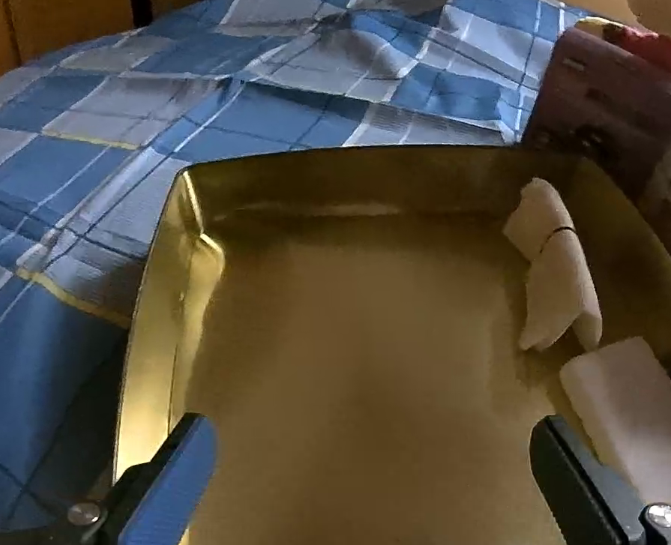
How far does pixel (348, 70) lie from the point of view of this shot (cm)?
47.2
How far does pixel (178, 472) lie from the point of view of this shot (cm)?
9.1
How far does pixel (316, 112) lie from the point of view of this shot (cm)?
40.3
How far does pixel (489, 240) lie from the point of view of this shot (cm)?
28.5
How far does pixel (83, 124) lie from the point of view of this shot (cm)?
41.7
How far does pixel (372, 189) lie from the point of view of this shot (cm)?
28.9
